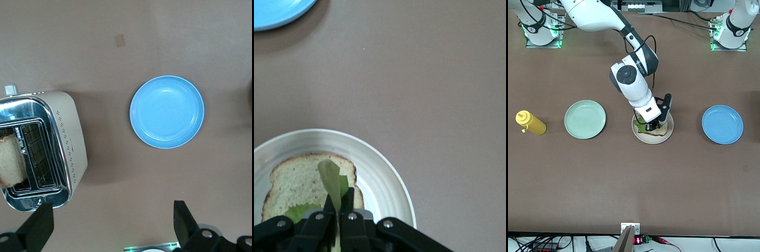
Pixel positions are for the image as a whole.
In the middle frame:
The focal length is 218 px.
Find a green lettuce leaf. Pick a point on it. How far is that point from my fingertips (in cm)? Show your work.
Where the fingertips would meet: at (342, 201), depth ≈ 16.4 cm
Green lettuce leaf: at (330, 179), depth ≈ 15.1 cm
Ahead = object depth - fingertip depth = 15.1 - 16.4 = -1.3 cm
Right of the fingertips ≈ -0.8 cm
Down from the fingertips ≈ -2.0 cm
Total distance = √(ahead² + right² + down²) = √((-1.3)² + (-0.8)² + (-2.0)²) = 2.5 cm
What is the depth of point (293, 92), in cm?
26.5
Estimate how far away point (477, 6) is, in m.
0.326
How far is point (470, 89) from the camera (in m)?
0.286
